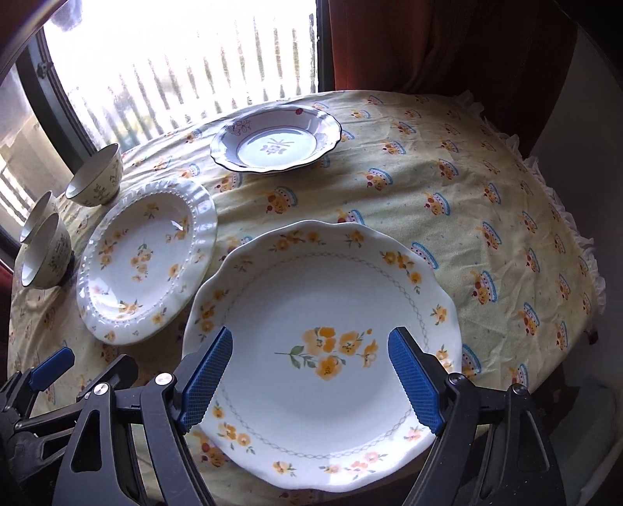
how far away is the spot at column 227, row 162 from the camera in this shot
Report lengths in centimeters.
26.1 cm
In terms of distance to the camera, which is greater: the spot at column 157, row 229 or the spot at column 500, row 283?
the spot at column 157, row 229
Guess how far the spot at column 470, row 358 is from the lens. Report lengths in centimeters.
17.7 cm
What's the z-distance of the spot at column 435, row 218 from the camera (centimeters)?
24.8 cm
how far apart the spot at column 500, row 283 and the spot at column 447, row 324
Report lengths in centimeters.
11.9 cm
So which is further, the spot at column 494, row 140 or the spot at column 447, row 324?
the spot at column 494, row 140
Could you work out the distance between the spot at column 435, row 218 and the spot at column 227, row 162 (centimeters)?
25.7 cm
So how far is the spot at column 494, row 140 from the spot at column 470, row 358 (centimeters)?
45.8 cm
